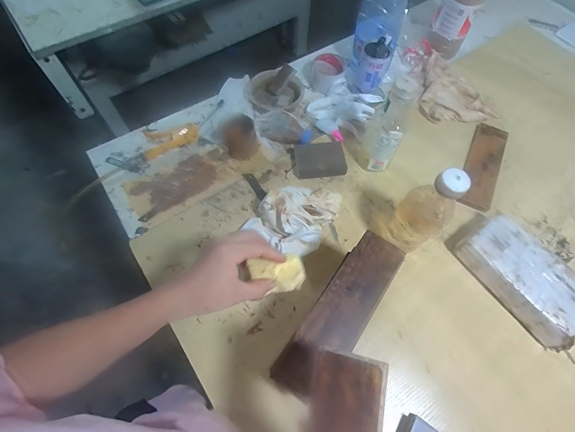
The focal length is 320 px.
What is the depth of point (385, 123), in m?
0.549
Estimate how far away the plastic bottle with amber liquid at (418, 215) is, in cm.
50.0
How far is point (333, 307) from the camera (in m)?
0.389
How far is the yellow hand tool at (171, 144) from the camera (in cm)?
70.3
